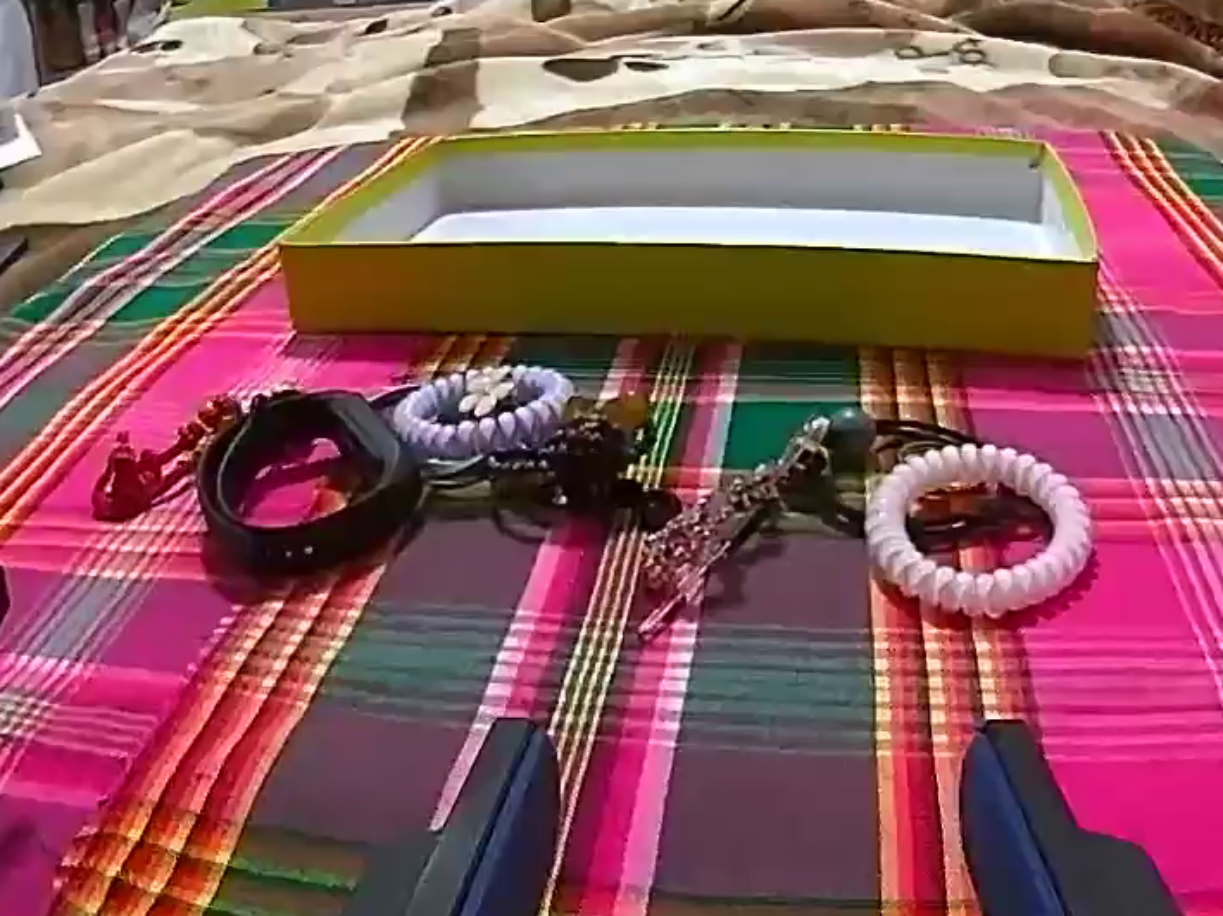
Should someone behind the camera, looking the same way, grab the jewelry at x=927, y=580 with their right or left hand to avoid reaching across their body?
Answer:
right
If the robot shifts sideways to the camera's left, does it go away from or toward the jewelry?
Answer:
away from
